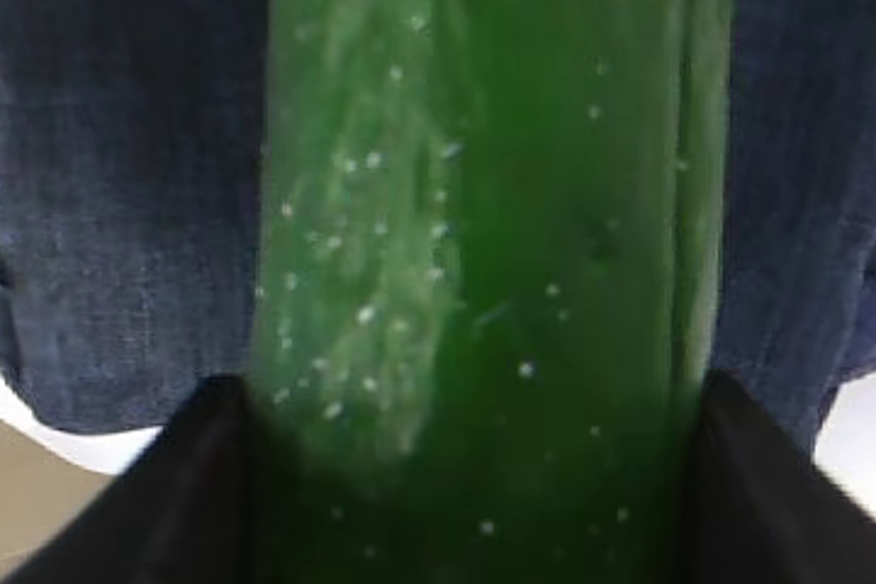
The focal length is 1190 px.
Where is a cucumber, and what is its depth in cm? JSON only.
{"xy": [497, 93], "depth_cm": 9.8}
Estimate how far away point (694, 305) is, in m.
0.110
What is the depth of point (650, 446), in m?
0.103
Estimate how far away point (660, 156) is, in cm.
10.4
